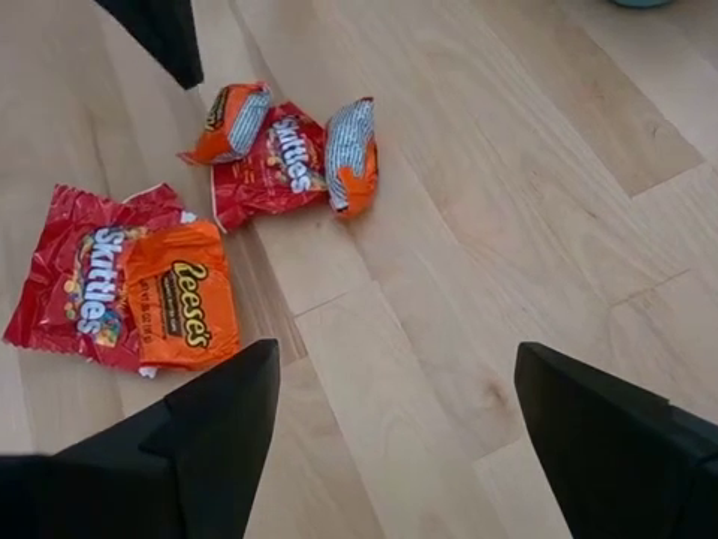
**Question:** The orange pack at pixel (175, 261) lands on which side, right or left, if the image is flipped top-to-bottom?
A) right B) left
**Answer:** B) left

**Question:** Moving sideways, through which edge could the red candy pack at pixel (72, 319) leave the frame after the shorter trip: right or left?
A) left B) right
**Answer:** A) left

